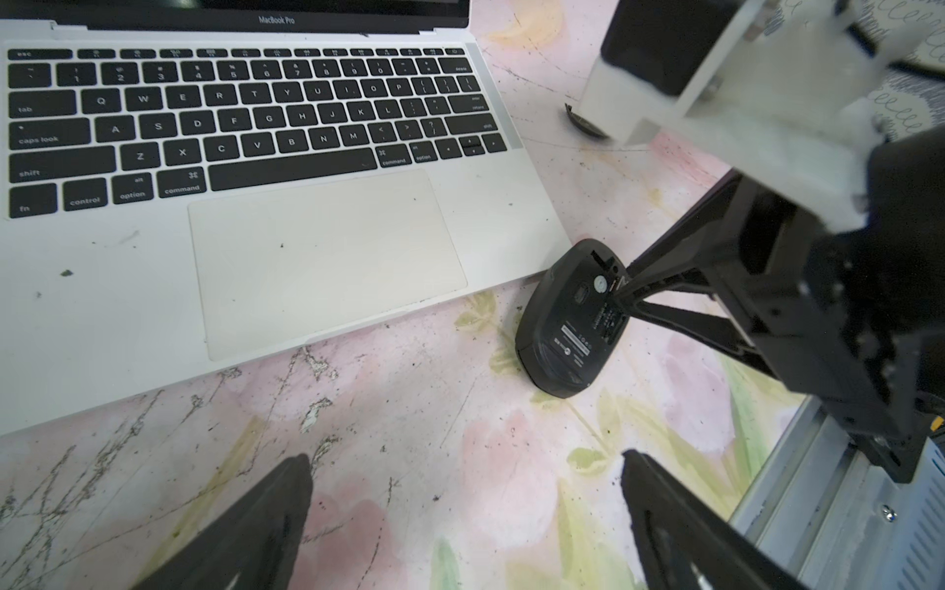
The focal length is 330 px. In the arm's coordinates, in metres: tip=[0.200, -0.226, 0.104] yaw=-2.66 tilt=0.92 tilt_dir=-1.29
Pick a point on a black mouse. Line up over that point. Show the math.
Black mouse: at (567, 327)
Going straight down, the gripper lands at: (425, 463)
Error right in the image ≈ 0.075 m
Error up in the image ≈ 0.066 m
Image right, in the arm's axes = (cos(yaw), sin(yaw)) = (cos(-2.66), sin(-2.66)) = (-0.886, -0.463)
Image up, in the arm's axes = (-sin(yaw), cos(yaw)) = (0.463, -0.886)
Move = error right · image right + error up · image up = 0.075 · (-0.886, -0.463) + 0.066 · (0.463, -0.886) = (-0.036, -0.093) m
Goal = tip + move = (0.200, -0.226) + (-0.036, -0.093) = (0.164, -0.319) m
Length of the move = √((-0.036)² + (-0.093)²) = 0.100 m
Lined up before the move (within 0.02 m)? 0.100 ≥ 0.02, so no
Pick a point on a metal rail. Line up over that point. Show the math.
Metal rail: at (838, 510)
Going straight down, the gripper lands at: (425, 463)
Error right in the image ≈ 0.291 m
Error up in the image ≈ -0.033 m
Image right, in the arm's axes = (cos(yaw), sin(yaw)) = (cos(-2.66), sin(-2.66)) = (-0.886, -0.463)
Image up, in the arm's axes = (-sin(yaw), cos(yaw)) = (0.463, -0.886)
Move = error right · image right + error up · image up = 0.291 · (-0.886, -0.463) + (-0.033) · (0.463, -0.886) = (-0.273, -0.105) m
Goal = tip + move = (0.200, -0.226) + (-0.273, -0.105) = (-0.073, -0.331) m
Length of the move = √((-0.273)² + (-0.105)²) = 0.292 m
Lined up before the move (within 0.02 m)? 0.292 ≥ 0.02, so no
